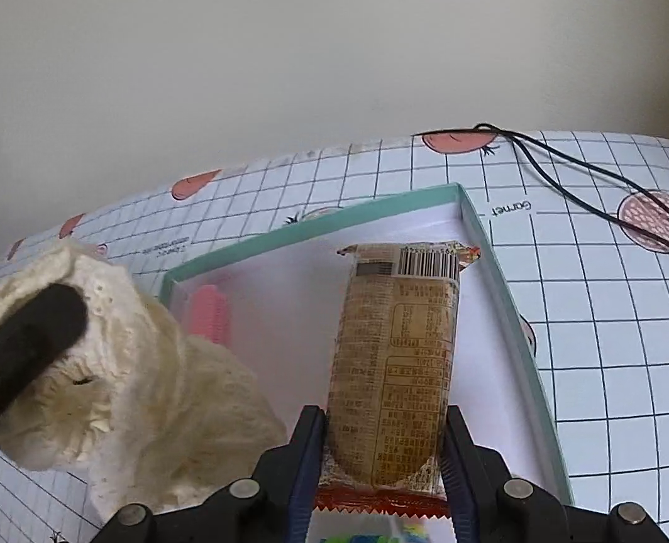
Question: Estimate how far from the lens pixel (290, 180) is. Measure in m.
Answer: 0.358m.

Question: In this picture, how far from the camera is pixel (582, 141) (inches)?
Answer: 10.7in.

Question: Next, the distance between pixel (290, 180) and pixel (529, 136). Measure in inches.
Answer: 8.6in.

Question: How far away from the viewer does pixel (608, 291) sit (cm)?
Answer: 19.1cm.

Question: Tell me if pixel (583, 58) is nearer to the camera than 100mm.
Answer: No.

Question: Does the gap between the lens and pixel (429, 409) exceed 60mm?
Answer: Yes.

